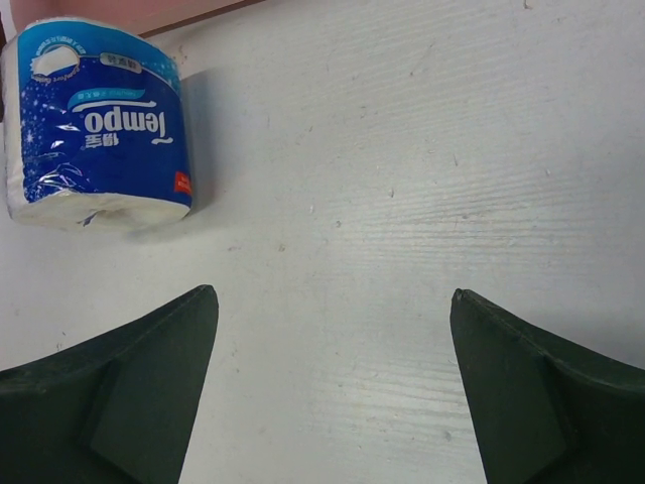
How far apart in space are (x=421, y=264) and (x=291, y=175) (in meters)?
0.104

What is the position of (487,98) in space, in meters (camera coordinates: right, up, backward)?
(0.085, 0.074, -0.222)

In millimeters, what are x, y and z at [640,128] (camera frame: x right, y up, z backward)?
(141, 50, -185)

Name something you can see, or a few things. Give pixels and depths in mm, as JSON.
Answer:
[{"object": "blue roll", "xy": [94, 125], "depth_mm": 257}]

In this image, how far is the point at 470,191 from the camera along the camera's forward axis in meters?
0.223

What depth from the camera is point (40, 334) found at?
0.429m

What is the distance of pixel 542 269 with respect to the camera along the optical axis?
0.203 m

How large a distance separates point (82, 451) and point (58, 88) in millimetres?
247

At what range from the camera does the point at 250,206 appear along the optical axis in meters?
0.301

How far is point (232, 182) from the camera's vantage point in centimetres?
31.1

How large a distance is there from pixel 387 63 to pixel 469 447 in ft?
0.701

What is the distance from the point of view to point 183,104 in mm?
343

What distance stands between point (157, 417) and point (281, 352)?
179 millimetres

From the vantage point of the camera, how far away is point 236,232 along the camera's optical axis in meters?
0.306

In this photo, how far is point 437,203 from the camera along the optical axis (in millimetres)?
232

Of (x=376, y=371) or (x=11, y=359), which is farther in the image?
(x=11, y=359)

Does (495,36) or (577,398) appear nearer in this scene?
(577,398)

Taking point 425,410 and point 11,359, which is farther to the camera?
point 11,359
